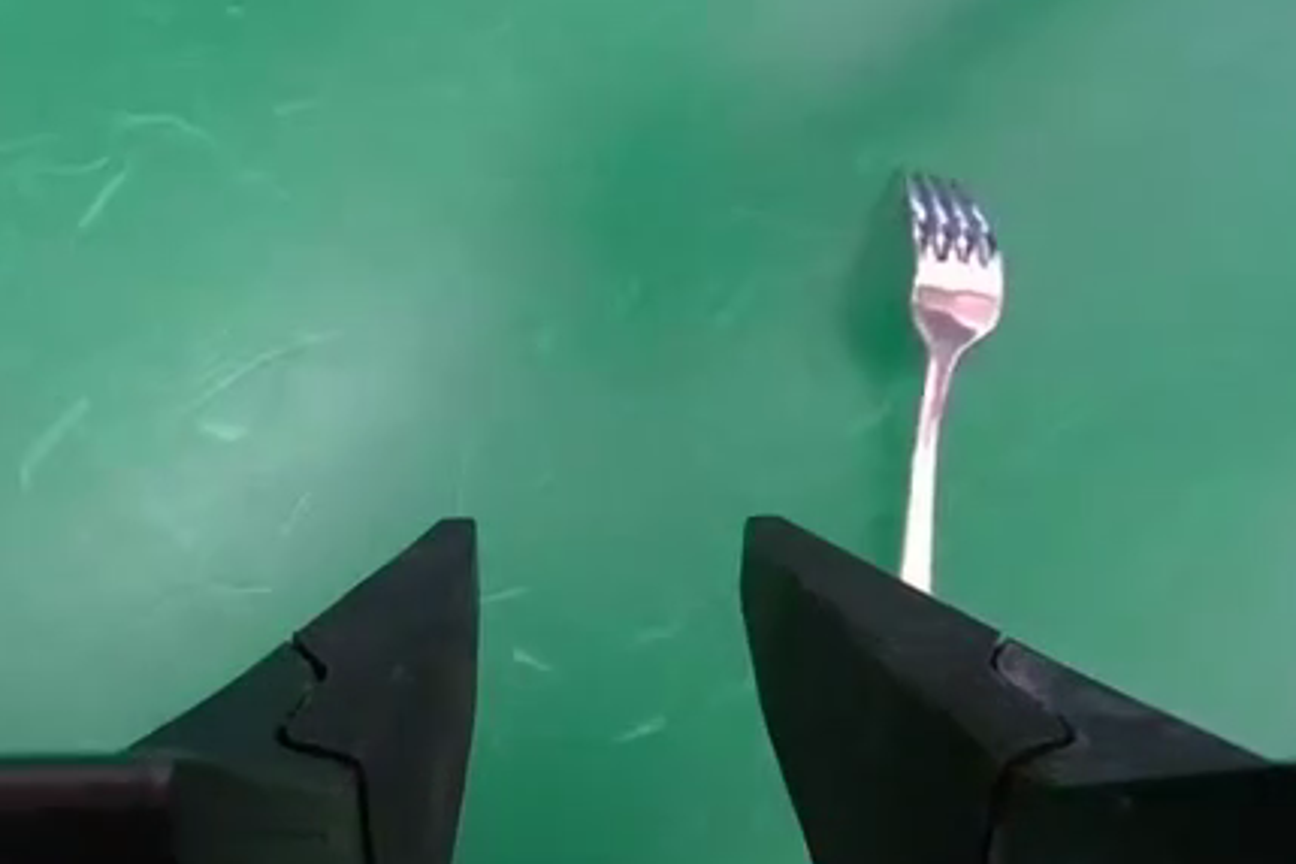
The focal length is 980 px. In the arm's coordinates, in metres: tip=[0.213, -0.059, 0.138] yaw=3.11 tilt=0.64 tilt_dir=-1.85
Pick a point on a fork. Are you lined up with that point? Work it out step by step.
Fork: at (959, 264)
Where the gripper would land if it went straight down: (463, 620)
Error right in the picture ~ 0.143 m
Error up in the picture ~ 0.103 m
Picture right, in the arm's axes = (cos(yaw), sin(yaw)) = (cos(3.11), sin(3.11)) = (-1.000, 0.032)
Picture up, in the arm's axes = (-sin(yaw), cos(yaw)) = (-0.032, -1.000)
Move = error right * picture right + error up * picture up = 0.143 * (-1.000, 0.032) + 0.103 * (-0.032, -1.000) = (-0.146, -0.098) m
Goal = tip + move = (0.213, -0.059) + (-0.146, -0.098) = (0.067, -0.157) m
Distance to move = sqrt((-0.146)**2 + (-0.098)**2) = 0.176 m
Lined up (within 0.02 m)? 0.176 >= 0.02, so no
